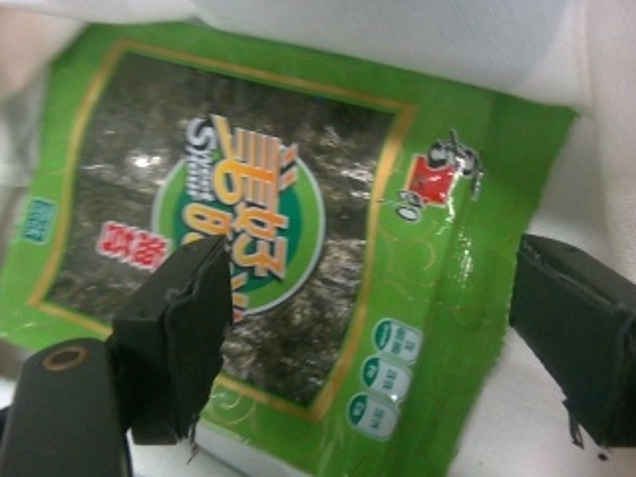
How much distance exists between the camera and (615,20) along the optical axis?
0.08m

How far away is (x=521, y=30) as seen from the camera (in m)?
0.10

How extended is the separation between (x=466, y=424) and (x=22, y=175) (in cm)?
16.4

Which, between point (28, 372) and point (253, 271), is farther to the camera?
point (253, 271)

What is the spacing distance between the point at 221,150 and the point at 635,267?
0.361ft

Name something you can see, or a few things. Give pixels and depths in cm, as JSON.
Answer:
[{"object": "seaweed pack", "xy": [243, 247], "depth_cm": 12.1}]

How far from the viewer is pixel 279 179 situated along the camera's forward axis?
120mm

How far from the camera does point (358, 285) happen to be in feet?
0.37

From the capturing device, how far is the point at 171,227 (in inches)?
4.96

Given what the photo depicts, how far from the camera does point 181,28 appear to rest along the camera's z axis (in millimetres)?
126

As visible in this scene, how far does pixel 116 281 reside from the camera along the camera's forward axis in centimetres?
12.7

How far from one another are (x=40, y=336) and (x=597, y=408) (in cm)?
14.1

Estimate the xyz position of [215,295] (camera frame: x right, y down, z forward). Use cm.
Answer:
(-2.0, 1.1, 8.7)

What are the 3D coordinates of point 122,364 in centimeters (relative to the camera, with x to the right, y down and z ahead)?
(-3.1, 2.0, 6.9)

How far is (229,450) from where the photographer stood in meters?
0.13

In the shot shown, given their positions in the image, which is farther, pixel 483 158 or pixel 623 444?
pixel 483 158

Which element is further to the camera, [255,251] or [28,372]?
[255,251]

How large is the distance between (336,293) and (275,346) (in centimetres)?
2.2
